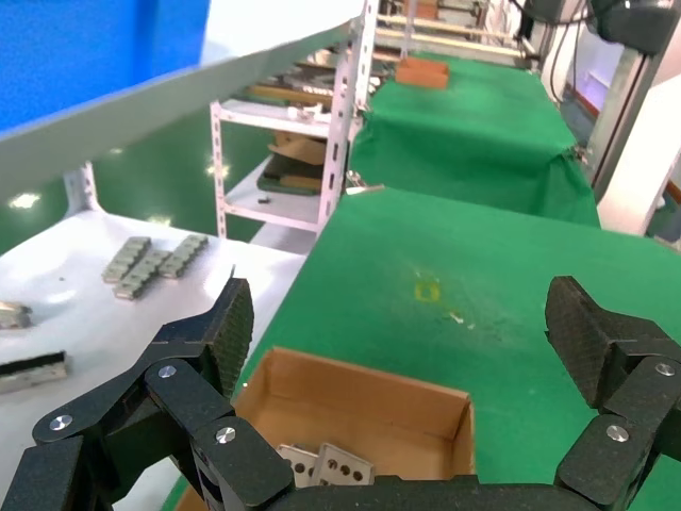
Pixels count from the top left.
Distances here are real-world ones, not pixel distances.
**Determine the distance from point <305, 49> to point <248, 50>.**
116 mm

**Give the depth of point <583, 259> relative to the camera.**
688 mm

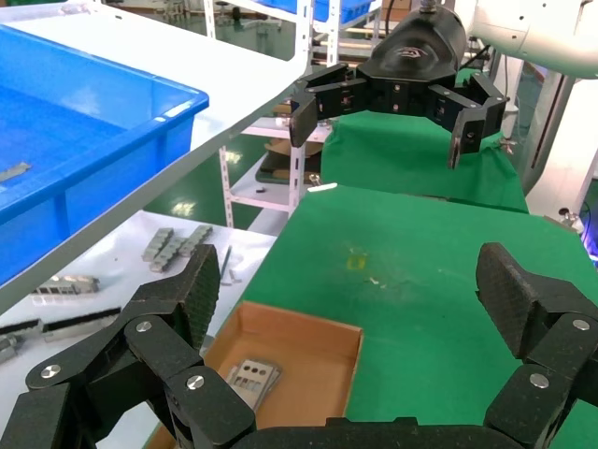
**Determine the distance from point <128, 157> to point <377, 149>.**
1165 mm

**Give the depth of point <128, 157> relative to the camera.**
351 mm

